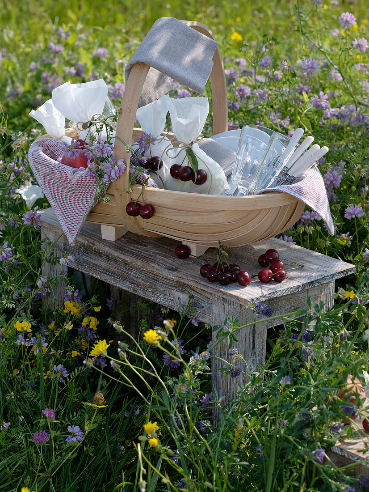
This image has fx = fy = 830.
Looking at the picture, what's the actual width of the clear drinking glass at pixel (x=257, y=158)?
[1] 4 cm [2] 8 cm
2
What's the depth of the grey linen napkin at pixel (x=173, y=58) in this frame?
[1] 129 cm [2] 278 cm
1
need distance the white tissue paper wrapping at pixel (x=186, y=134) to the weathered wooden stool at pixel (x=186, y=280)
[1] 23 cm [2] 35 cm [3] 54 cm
1
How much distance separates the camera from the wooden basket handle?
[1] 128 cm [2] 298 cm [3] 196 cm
1
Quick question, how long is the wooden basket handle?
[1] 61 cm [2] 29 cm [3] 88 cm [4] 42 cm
2
